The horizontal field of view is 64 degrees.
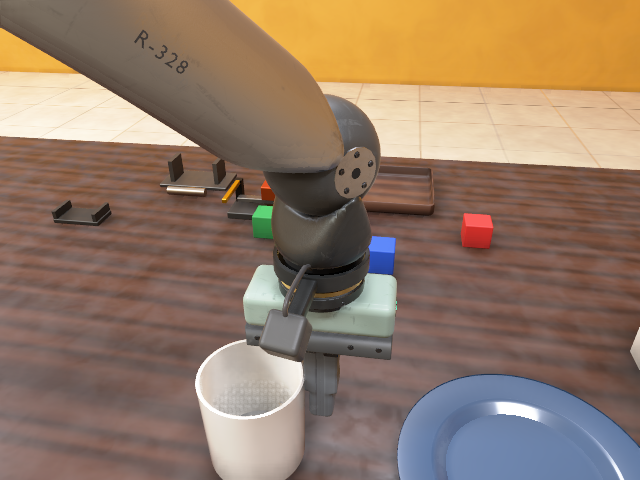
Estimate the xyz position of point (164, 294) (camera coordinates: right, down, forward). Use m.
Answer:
(-0.206, 0.072, 0.681)

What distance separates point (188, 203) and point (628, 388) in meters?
0.703

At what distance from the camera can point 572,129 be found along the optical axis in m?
3.475

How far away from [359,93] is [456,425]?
4.049m

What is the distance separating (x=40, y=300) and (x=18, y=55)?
5.322 m

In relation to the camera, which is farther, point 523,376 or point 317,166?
point 523,376

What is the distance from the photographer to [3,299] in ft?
2.213

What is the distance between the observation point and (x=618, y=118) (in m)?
3.669

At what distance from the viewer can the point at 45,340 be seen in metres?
0.606

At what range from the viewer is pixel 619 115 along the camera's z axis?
3728 millimetres

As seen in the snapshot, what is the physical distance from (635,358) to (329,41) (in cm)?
429.3

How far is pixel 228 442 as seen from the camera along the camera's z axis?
0.408 metres

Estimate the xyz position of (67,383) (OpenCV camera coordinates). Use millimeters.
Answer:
(-269, 153, 548)

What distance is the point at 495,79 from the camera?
437.7 cm

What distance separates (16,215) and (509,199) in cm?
85.4

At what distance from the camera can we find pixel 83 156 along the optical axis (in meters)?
1.105

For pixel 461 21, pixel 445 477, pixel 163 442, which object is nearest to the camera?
pixel 445 477

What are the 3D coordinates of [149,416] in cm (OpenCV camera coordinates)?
(-16.9, 17.5, 51.0)

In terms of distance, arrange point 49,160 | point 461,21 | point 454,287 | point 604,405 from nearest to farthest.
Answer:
point 604,405, point 454,287, point 49,160, point 461,21

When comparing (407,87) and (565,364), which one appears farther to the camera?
(407,87)

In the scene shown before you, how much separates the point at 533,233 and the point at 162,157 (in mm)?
749

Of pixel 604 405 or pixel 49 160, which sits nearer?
pixel 604 405

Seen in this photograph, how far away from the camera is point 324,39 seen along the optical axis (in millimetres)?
4434
